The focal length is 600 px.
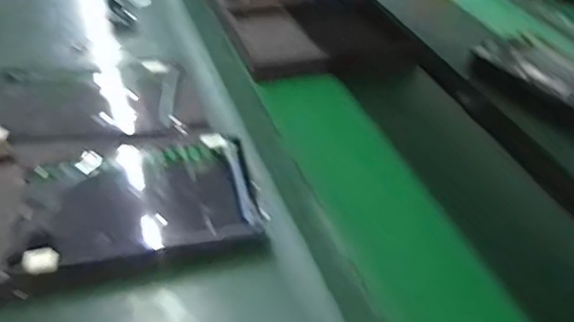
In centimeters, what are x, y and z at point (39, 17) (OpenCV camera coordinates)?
(-45.7, -26.9, 114.5)

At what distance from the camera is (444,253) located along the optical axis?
3.104 ft

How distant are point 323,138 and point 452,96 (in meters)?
0.220

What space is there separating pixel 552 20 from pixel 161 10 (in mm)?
892

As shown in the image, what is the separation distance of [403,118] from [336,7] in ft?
0.838

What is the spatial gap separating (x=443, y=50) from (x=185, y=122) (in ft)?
3.188

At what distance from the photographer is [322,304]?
2.058ft

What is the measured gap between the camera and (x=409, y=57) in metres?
0.946

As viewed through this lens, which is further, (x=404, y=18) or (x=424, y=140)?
(x=404, y=18)

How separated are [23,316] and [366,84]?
1.950 feet

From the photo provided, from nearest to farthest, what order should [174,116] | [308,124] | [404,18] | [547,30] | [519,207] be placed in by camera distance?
[174,116], [519,207], [308,124], [547,30], [404,18]

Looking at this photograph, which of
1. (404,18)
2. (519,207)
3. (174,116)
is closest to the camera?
(174,116)

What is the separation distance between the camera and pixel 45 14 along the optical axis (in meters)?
1.153

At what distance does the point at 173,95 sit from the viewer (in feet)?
2.763

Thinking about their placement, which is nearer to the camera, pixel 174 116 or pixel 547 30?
pixel 174 116

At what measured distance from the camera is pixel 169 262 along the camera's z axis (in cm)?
64.9

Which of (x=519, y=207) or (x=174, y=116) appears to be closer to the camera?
(x=174, y=116)

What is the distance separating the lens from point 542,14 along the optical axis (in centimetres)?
137.9

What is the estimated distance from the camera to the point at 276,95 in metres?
0.982

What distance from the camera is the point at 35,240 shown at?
64.0cm

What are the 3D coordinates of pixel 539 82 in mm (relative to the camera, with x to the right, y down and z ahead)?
(403, -125, 930)

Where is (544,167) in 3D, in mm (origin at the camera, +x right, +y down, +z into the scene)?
(385, 10, 876)

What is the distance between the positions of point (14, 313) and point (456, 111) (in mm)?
666
